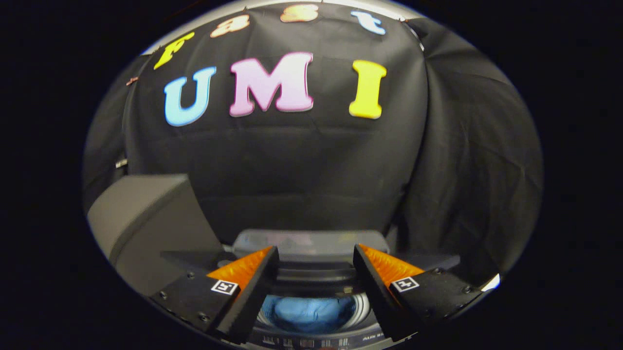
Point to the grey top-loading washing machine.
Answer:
(311, 243)

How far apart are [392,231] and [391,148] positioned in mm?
641

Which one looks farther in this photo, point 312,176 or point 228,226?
point 228,226

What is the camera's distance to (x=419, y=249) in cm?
72.8

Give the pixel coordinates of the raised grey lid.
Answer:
[146, 214]

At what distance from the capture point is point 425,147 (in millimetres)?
674

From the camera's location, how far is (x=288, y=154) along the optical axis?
2.187ft

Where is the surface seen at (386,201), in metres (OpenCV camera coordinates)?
(0.412, 0.134, 0.856)

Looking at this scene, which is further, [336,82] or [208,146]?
[208,146]

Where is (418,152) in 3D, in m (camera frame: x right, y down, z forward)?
(0.559, -0.181, 0.723)

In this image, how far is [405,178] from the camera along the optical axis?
796 mm

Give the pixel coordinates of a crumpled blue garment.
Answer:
(311, 313)

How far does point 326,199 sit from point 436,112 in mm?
785

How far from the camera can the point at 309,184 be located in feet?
2.453

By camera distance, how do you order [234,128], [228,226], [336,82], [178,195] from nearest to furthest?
[178,195], [336,82], [234,128], [228,226]

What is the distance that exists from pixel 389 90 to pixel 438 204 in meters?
0.691

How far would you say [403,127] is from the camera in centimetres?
64.6

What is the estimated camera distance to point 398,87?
0.537 meters

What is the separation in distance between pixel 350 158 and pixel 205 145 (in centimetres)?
67.9

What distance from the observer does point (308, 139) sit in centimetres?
64.4
